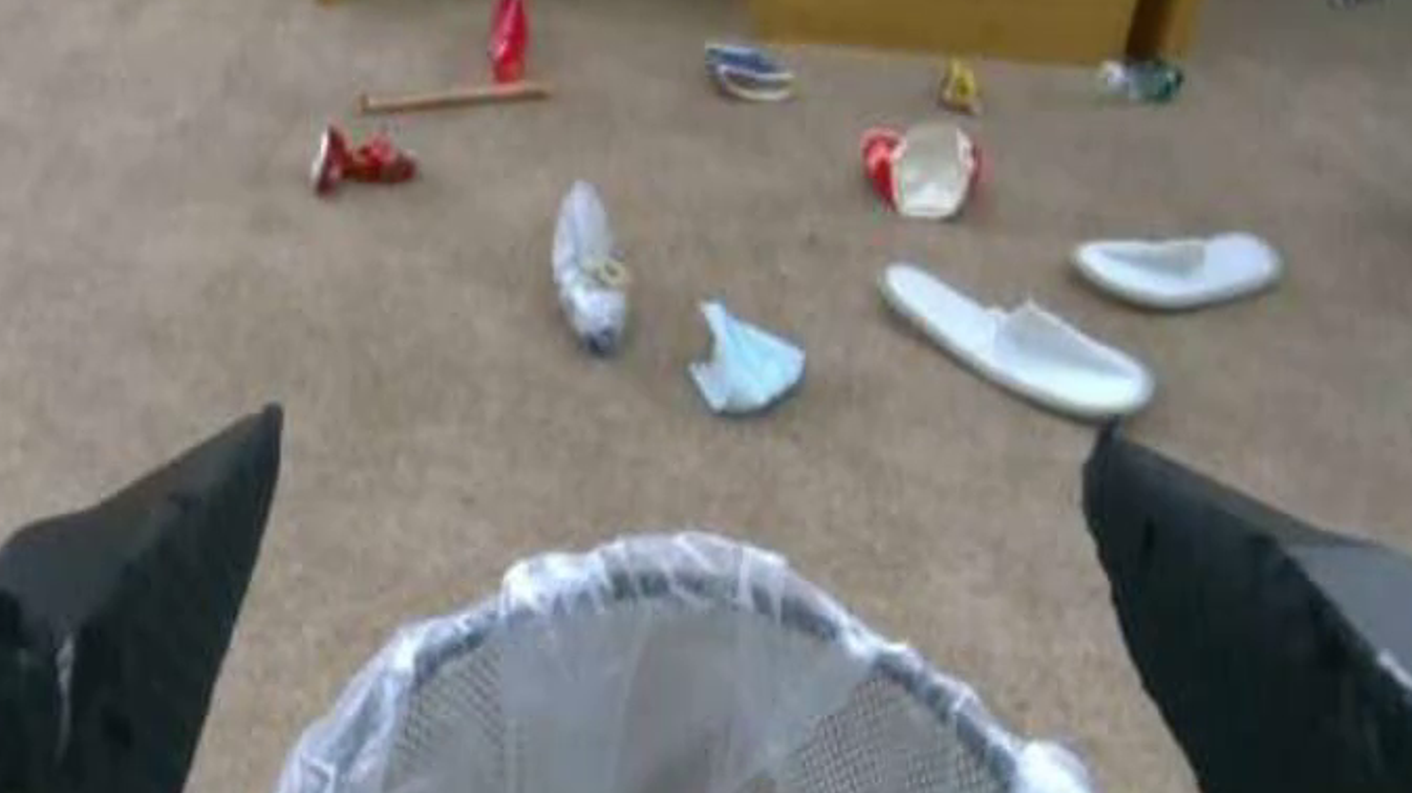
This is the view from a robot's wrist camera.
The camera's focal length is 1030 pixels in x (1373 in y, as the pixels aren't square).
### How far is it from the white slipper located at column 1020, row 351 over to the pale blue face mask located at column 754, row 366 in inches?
about 10.3 inches

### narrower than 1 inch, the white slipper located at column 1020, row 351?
nope

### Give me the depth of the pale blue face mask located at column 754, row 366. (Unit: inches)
about 35.4 inches

